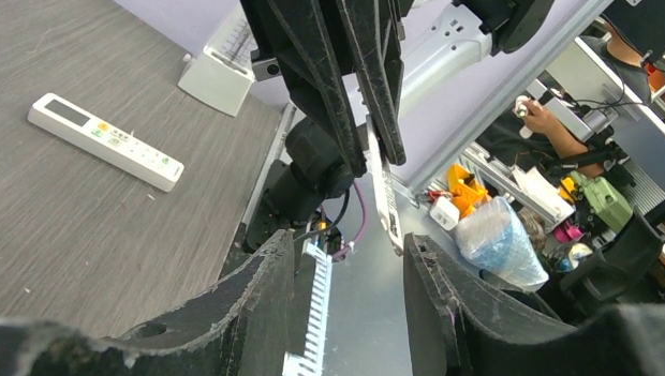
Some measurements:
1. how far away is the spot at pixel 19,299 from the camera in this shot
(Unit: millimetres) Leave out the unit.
348
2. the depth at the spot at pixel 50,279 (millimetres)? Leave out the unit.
372
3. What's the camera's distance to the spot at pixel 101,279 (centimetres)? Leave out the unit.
39.6
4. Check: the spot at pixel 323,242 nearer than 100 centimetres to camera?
yes
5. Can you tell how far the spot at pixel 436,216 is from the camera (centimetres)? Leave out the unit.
89.0
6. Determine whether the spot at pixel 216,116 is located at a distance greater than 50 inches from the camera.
no
